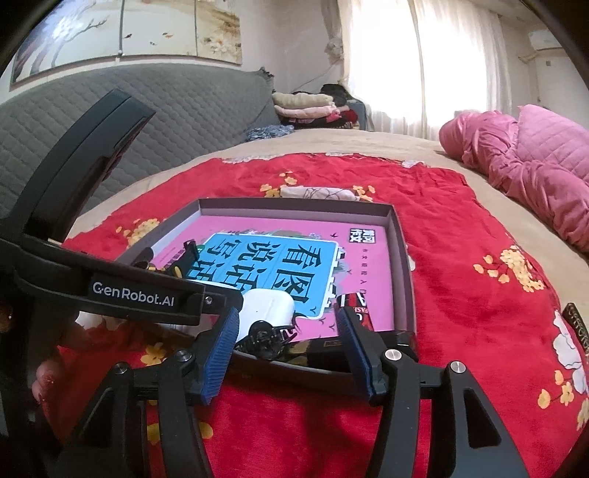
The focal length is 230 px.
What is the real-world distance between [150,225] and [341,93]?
8.600 feet

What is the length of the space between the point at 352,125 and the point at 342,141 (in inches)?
50.61

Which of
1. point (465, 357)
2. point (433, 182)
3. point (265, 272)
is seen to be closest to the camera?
point (465, 357)

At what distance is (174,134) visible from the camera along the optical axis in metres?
0.84

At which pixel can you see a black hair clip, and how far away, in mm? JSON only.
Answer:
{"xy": [269, 338], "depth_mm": 119}

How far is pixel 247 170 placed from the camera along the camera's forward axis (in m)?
0.58

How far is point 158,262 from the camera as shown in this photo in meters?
0.26

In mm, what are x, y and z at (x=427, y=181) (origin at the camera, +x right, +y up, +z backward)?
(313, 163, -433)

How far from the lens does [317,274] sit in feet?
0.71

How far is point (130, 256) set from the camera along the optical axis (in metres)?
0.24

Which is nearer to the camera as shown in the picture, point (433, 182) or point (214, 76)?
point (433, 182)

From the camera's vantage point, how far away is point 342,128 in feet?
5.67

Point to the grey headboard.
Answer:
(155,118)

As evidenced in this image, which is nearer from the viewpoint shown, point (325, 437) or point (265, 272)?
point (325, 437)

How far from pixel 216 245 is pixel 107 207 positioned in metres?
0.51

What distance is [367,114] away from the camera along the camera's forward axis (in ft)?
7.37

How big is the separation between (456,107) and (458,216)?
8.969 feet

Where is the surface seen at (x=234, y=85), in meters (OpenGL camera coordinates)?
(-0.368, 1.104, -1.178)

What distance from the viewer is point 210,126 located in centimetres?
104.1
